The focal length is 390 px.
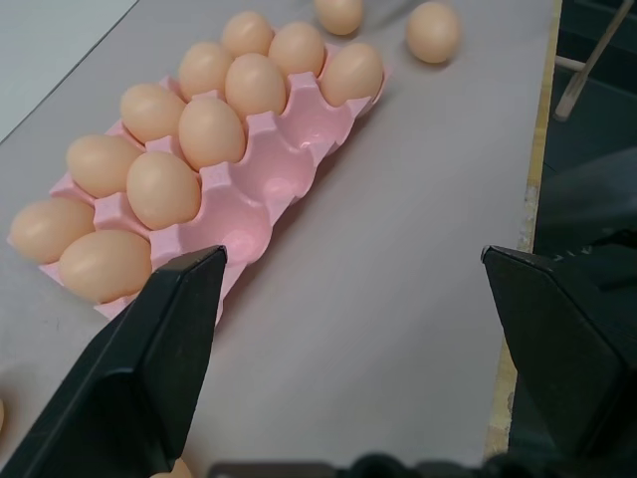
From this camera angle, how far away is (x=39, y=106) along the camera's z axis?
32.0 centimetres

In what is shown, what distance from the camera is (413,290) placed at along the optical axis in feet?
0.722

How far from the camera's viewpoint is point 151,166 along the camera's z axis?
217mm

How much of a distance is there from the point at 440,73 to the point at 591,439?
29.3 cm

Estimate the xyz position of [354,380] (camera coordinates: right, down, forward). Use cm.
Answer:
(1.8, 7.2, 19.9)

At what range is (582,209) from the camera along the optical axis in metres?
0.430

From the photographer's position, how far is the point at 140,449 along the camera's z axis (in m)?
0.065

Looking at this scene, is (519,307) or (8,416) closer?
(519,307)

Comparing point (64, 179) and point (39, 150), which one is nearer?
point (64, 179)

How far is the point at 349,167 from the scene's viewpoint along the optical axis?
0.264 meters

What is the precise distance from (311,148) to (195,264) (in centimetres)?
15.9

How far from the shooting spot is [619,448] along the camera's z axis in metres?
0.062

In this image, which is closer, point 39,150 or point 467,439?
point 467,439

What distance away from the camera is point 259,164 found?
0.245 meters

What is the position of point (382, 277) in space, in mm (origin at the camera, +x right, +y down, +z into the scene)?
(37, 21, 226)

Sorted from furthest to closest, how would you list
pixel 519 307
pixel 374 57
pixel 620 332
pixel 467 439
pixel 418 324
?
pixel 374 57 → pixel 418 324 → pixel 467 439 → pixel 519 307 → pixel 620 332

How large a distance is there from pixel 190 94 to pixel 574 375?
0.272 m

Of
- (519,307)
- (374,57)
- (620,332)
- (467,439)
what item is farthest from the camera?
(374,57)

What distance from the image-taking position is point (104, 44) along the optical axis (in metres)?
0.352

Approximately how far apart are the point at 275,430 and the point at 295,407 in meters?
0.014

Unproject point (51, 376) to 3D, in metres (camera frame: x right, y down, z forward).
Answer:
(-0.147, 0.075, 0.212)

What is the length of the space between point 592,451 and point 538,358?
19 millimetres

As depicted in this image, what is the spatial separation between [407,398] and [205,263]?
0.478ft
